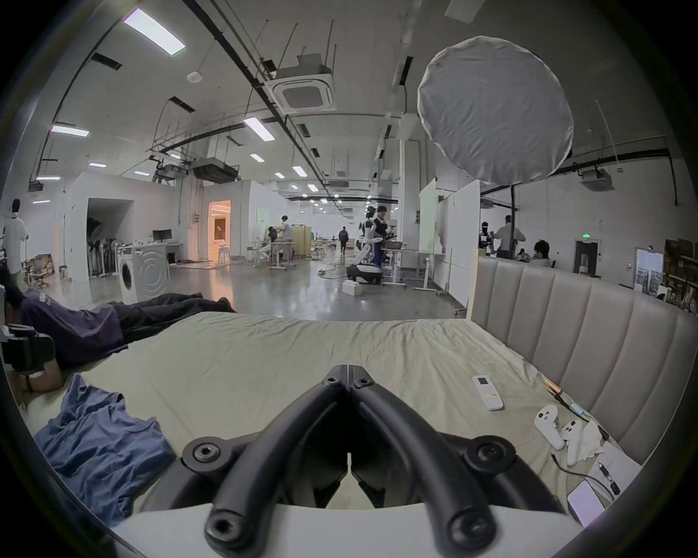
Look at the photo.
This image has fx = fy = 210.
How far does point (335,148) lie from the point of view of this shot? I need it in centimetres. Leave out the unit. 685
How far does point (347,119) lie from the point of view of this shot? I need it in centimetres. Leave out the unit. 532
How far does point (221,227) lie from the point of view of this shot? I need it in centimetres. Leave out the unit. 661
How far does point (500,192) lie from the point of view of this shot? I need it in centimetres. Leave out the unit. 716
How far does point (346,100) lie from the point of view of this shot? I need it in centimetres. Leave out the unit. 431
How far does point (436,191) lie from the point of view of this shot? I need it in centimetres. Leave out the unit. 344
What's the straight distance from point (346,100) over to point (436,191)? I need it in centimetres. Leave out the unit. 383
